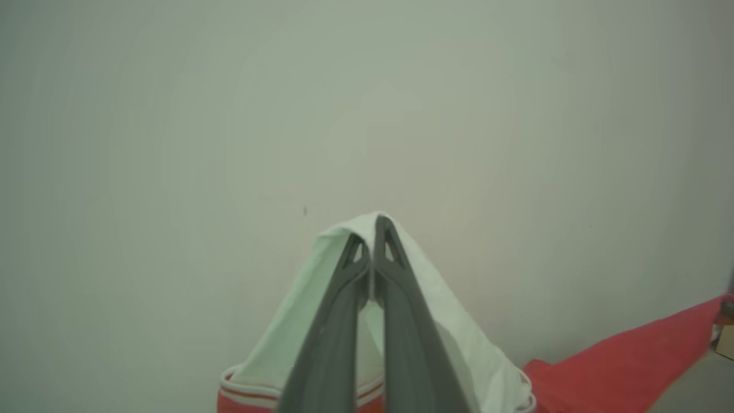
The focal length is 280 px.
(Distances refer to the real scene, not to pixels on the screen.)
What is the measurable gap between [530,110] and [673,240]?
0.633 m

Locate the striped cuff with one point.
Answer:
(246, 396)

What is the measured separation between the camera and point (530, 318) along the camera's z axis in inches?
22.75

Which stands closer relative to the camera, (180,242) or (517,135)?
(180,242)

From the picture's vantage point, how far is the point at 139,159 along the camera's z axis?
0.323m

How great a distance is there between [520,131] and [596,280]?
1.383ft

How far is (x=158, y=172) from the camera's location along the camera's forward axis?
0.333m

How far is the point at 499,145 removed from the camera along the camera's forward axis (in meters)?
0.471

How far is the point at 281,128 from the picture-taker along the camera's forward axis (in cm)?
36.3

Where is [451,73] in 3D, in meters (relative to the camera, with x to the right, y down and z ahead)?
(0.128, -0.222, 0.413)

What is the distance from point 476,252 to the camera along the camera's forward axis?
19.82 inches

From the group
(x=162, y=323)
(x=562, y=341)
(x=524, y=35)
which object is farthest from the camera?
(x=562, y=341)

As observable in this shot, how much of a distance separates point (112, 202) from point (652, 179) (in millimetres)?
1026

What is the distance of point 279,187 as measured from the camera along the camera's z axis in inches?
14.94

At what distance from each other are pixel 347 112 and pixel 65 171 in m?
0.347

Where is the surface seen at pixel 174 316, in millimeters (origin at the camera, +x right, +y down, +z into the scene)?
(-265, 133, 370)

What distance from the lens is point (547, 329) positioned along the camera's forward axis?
60.0 cm
